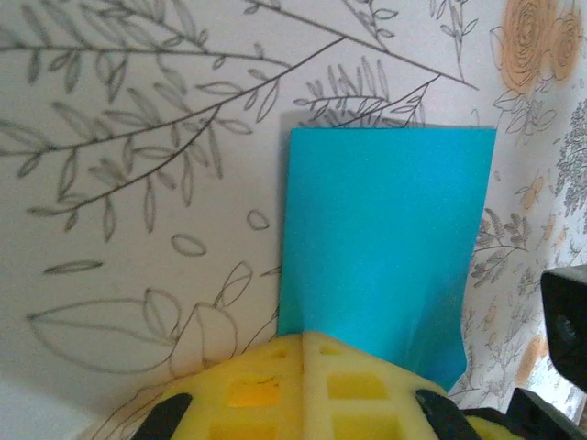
From the lens, pixel (392, 170) is about 9.8 cm away.
Comparing pixel (337, 299) and pixel (146, 249), the smaller distance from the camera belongs to pixel (146, 249).
For pixel (452, 217) versus pixel (213, 187), closer to the camera is pixel (213, 187).
Comparing pixel (185, 108) with pixel (361, 64), the object at greater depth is pixel (361, 64).
